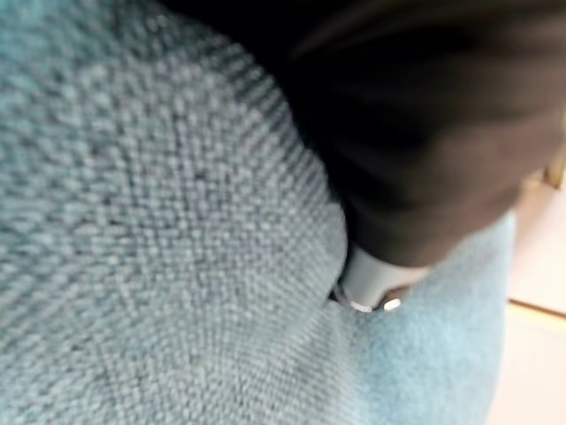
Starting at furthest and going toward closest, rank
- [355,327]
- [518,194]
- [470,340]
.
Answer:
1. [470,340]
2. [355,327]
3. [518,194]

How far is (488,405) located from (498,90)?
0.632 ft

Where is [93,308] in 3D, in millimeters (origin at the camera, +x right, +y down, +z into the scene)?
(-43, 17, 61)

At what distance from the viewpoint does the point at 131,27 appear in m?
0.047

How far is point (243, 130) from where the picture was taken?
0.060 metres

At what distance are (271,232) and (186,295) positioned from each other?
2.5 centimetres

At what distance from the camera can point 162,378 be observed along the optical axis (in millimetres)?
68

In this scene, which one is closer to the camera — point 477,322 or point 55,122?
point 55,122

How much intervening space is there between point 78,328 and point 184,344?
0.023m

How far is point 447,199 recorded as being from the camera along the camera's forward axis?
0.062 m

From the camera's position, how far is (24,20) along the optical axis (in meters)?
0.042

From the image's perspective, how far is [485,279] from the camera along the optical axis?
154mm

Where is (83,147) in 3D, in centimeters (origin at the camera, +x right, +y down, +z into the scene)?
(-3.8, -1.5, 5.1)

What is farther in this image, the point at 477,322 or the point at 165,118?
the point at 477,322

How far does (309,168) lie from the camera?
70mm

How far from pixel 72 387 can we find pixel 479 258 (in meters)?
0.170

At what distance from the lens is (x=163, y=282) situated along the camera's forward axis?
0.200 ft

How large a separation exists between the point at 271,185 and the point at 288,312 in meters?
0.038

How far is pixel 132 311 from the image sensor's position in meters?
0.062

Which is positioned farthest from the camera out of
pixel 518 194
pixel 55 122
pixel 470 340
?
pixel 470 340

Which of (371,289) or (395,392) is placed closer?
(371,289)

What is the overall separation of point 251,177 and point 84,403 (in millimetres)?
62

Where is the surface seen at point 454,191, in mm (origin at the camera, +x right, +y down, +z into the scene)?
(36, -8, 61)
